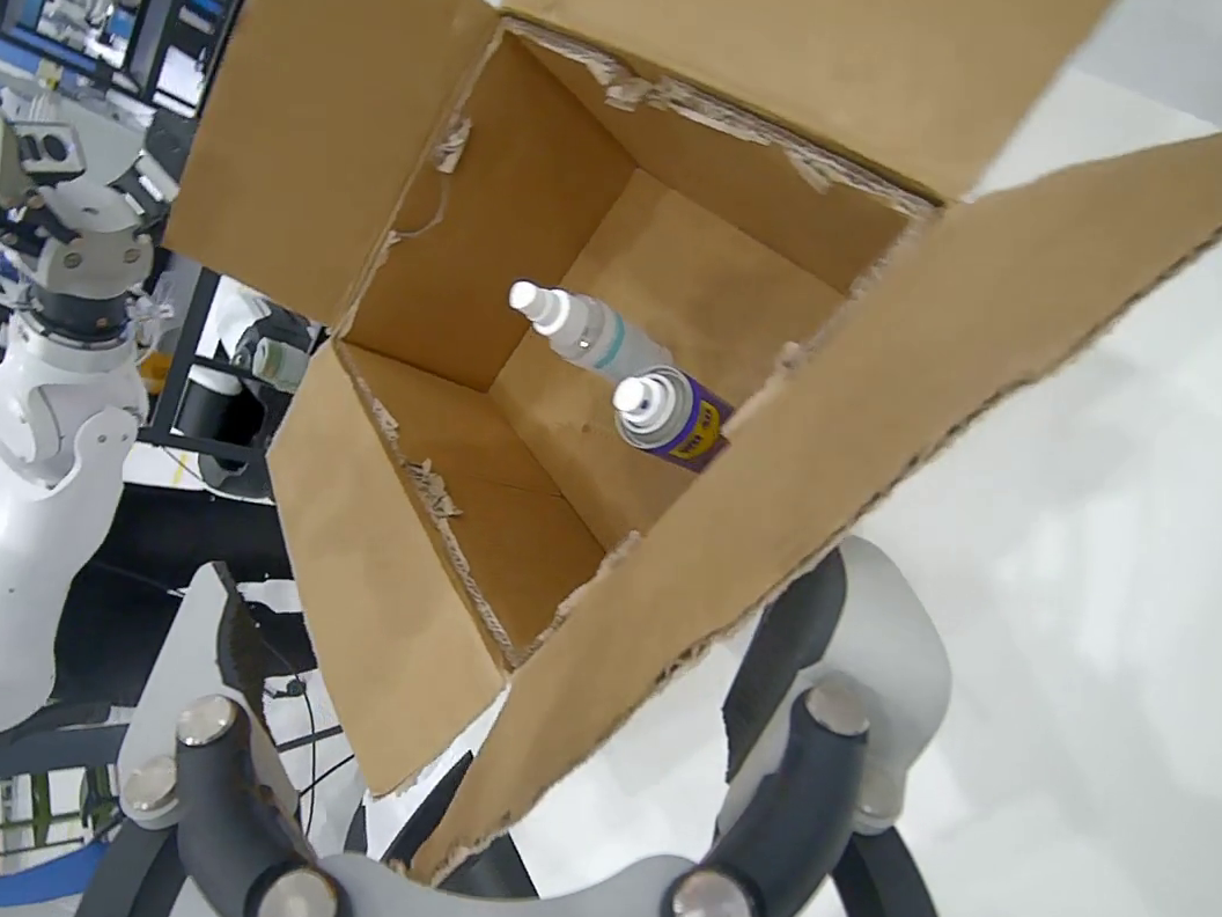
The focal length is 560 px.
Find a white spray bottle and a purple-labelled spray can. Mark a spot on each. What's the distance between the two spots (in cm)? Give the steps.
White spray bottle: at (578, 327), depth ≈ 31.9 cm
Purple-labelled spray can: at (670, 418), depth ≈ 27.7 cm
Difference in the image plane ≈ 7.2 cm
Depth difference = 31.9 − 27.7 = 4.2 cm
Straight-line distance = √(difference in the image plane² + depth difference²) = √(7.2² + 4.2²) = 8.3 cm
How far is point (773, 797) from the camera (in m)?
0.066
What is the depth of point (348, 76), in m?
0.326
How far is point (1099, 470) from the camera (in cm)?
23.9
